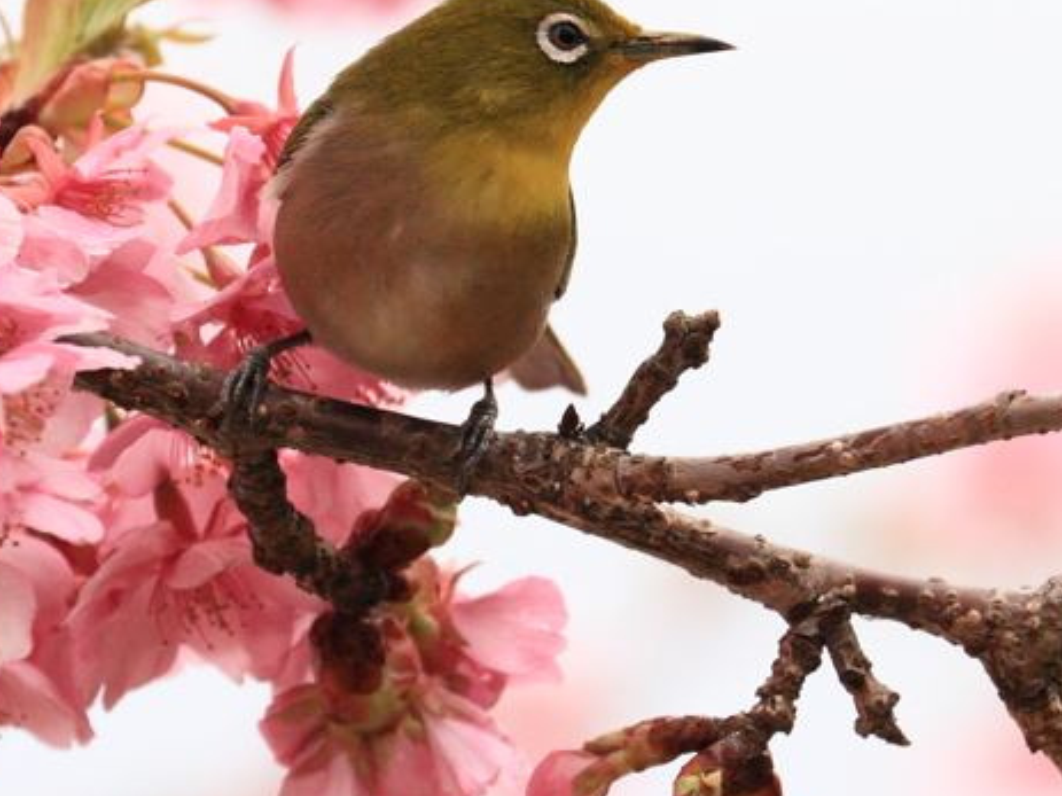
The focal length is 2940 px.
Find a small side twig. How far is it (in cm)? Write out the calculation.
Pixel: (299, 540)
Edge pixels: (230, 464), (368, 606)
Span in the image = √((368 − 230)² + (606 − 464)²) = 198 px
Actual span ≈ 2.3 cm
Depth = focal length × actual span / span in the image = 2940 × 2.3 / 198 = 34.2 cm
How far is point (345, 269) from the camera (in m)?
0.378
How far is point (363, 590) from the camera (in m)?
0.352
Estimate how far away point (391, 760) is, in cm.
35.7
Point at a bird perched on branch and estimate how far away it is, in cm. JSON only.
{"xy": [450, 193], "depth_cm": 40.5}
